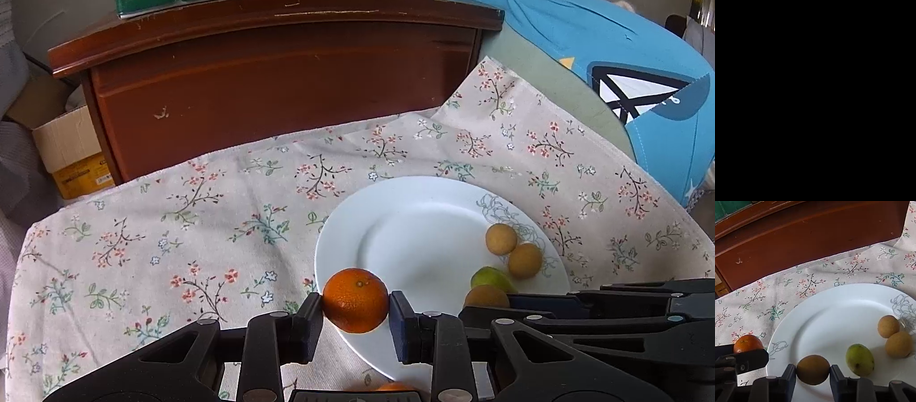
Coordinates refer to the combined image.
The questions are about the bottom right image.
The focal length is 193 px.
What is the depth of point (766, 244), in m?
0.349
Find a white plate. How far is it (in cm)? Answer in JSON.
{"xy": [912, 377], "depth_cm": 16.5}
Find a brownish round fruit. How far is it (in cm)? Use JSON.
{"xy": [813, 370], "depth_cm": 13.5}
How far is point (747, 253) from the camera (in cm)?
36.2
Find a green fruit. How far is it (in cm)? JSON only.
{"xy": [859, 359], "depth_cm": 18.1}
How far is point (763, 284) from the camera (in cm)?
39.2
